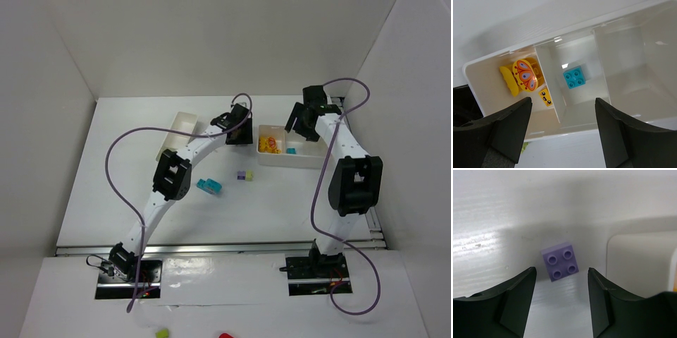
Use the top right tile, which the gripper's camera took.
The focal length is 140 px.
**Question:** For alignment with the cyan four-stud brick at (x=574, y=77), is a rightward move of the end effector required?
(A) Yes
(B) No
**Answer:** A

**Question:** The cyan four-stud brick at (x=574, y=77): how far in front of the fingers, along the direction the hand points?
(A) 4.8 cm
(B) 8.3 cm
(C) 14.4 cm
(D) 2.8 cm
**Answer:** B

